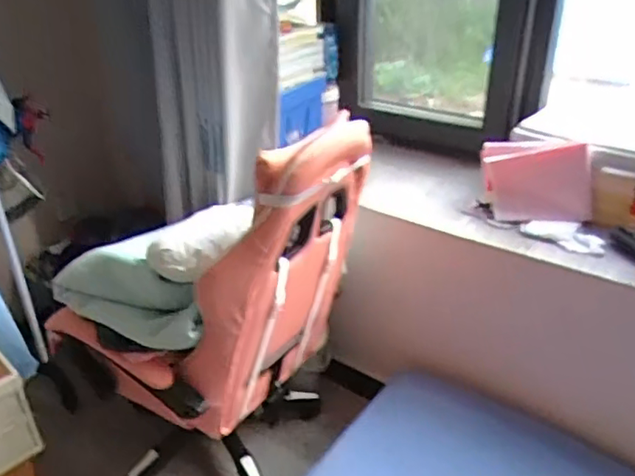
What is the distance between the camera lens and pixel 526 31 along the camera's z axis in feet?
5.733

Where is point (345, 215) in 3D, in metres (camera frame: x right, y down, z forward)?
(0.061, -0.049, 1.301)

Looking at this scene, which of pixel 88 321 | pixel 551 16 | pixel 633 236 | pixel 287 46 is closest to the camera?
pixel 88 321

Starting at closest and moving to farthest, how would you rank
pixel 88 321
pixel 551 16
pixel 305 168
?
pixel 305 168, pixel 88 321, pixel 551 16

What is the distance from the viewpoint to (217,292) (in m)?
1.057

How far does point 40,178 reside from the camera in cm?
150.2

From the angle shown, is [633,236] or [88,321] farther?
[633,236]

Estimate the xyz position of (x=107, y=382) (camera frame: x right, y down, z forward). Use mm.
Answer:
(-488, 335, 1337)

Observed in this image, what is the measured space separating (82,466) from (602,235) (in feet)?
4.691

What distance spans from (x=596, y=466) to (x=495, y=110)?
3.474 feet

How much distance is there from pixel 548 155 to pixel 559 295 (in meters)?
0.367

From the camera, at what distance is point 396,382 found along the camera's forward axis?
1.584 meters

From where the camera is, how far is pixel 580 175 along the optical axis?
1533mm

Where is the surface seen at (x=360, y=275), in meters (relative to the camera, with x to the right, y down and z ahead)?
(0.108, 0.097, 1.521)

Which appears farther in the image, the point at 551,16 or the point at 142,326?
the point at 551,16

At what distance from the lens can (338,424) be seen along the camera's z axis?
177.8cm

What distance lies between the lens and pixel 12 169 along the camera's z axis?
139.8 centimetres

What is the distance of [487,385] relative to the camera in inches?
65.52

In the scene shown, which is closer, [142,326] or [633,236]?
[142,326]

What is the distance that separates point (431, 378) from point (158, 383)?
804mm

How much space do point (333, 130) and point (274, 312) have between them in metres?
0.392

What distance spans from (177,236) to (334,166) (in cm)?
46.7

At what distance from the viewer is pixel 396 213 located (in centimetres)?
157.5
